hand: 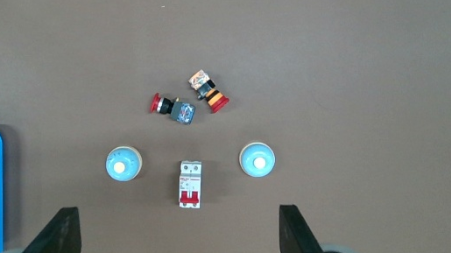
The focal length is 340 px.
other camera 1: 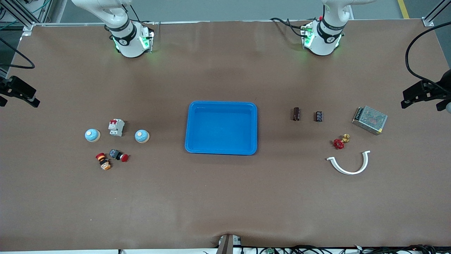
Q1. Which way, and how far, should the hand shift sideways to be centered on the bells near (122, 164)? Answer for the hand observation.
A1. left 0.122 metres

